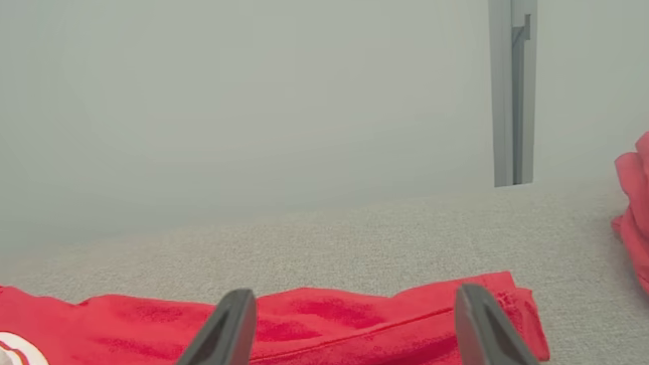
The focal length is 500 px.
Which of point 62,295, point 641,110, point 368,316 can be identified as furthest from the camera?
point 641,110

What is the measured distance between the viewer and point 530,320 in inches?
9.73

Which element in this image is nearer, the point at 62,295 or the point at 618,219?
the point at 618,219

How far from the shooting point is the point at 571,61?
2.451ft

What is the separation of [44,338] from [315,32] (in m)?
0.58

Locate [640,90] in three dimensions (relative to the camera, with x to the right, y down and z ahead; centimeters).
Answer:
(47.7, -13.9, 74.8)

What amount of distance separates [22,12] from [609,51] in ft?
2.86

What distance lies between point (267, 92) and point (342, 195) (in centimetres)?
20.4

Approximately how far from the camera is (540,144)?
78.6 centimetres

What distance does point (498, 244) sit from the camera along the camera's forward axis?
15.20 inches

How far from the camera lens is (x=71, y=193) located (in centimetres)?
88.6

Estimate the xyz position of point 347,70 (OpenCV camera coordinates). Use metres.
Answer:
(0.035, -0.166, 0.782)

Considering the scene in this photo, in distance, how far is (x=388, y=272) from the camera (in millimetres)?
369

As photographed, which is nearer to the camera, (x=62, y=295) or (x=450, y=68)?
(x=62, y=295)

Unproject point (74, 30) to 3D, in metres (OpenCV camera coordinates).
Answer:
(-0.375, -0.225, 0.798)

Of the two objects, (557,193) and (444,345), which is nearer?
(444,345)

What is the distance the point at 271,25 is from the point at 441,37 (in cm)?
25.0

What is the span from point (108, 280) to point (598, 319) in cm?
41.0

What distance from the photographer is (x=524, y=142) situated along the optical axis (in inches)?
30.93

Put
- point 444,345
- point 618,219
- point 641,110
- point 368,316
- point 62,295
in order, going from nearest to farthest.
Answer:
point 444,345, point 368,316, point 618,219, point 62,295, point 641,110

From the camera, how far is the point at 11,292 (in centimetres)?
38.3

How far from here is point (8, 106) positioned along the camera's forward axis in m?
0.84

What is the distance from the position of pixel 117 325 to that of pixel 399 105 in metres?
0.57
